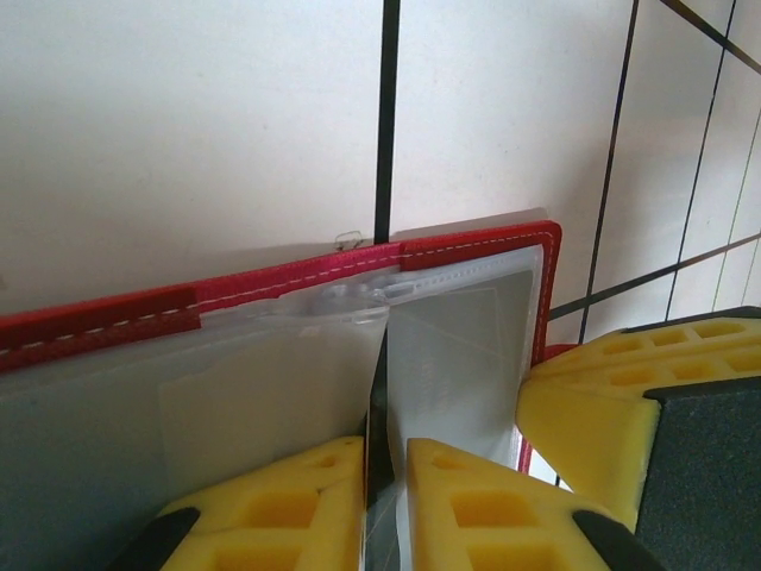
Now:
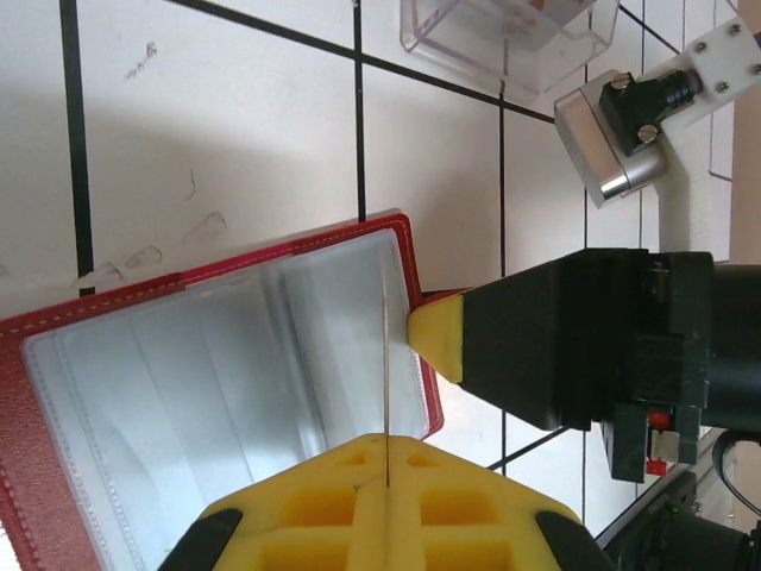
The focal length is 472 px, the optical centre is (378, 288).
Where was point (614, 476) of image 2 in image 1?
moved
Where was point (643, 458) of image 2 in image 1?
moved
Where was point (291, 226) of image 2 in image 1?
[213, 253]
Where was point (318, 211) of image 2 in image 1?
[282, 208]
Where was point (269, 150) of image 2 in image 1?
[138, 45]
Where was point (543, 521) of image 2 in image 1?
on the gripper
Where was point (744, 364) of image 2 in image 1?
moved
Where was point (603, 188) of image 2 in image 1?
moved
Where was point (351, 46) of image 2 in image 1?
out of view
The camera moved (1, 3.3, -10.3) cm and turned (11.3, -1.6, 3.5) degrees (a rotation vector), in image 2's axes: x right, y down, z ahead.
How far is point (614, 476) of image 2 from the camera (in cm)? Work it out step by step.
Match in image 1: it moved, so can't triangulate
Depth by eye ≈ 13.7 cm
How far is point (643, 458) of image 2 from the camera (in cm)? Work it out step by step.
Match in image 1: it moved, so can't triangulate
Depth by eye ≈ 13.4 cm
